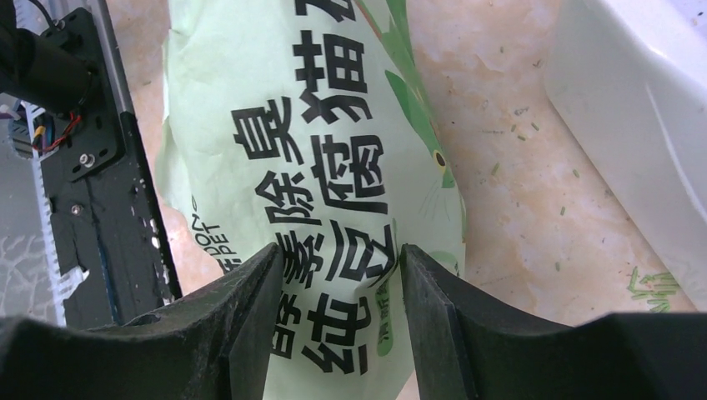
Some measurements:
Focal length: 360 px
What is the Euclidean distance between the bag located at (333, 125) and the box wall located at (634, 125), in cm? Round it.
About 13 cm, straight-line.

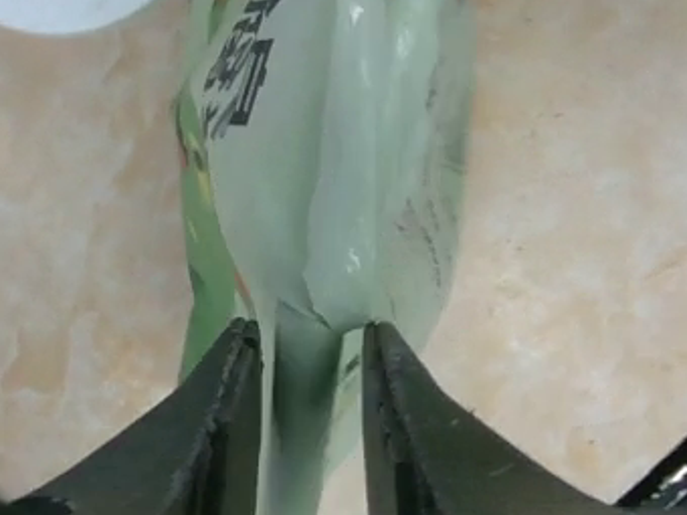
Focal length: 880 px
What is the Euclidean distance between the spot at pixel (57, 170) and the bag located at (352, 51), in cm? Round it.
About 28 cm, straight-line.

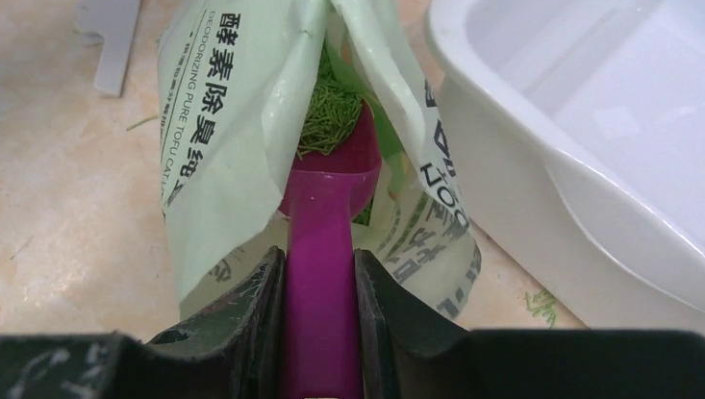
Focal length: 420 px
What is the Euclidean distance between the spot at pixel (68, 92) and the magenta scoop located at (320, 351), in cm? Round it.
About 34 cm, straight-line.

